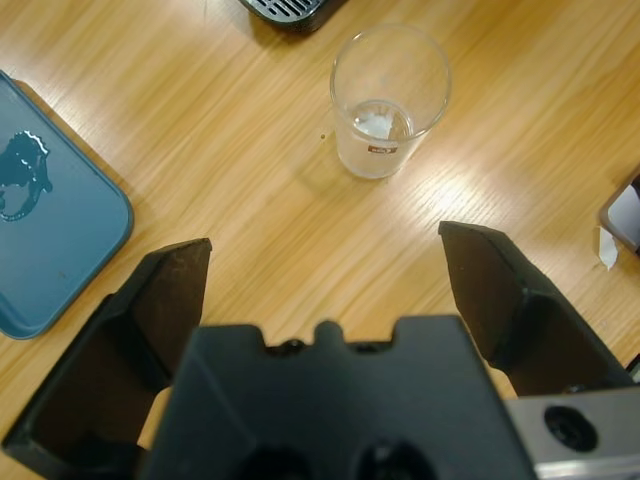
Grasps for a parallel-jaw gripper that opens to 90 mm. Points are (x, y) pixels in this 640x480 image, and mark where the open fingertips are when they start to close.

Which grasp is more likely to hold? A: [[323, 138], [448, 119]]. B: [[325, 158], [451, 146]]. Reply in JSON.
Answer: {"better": "A", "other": "slips"}

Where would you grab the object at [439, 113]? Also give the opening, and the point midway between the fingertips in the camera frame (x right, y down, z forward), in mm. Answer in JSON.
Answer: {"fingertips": [[323, 126], [424, 153]], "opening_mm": 90, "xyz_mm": [41, -103, 256]}

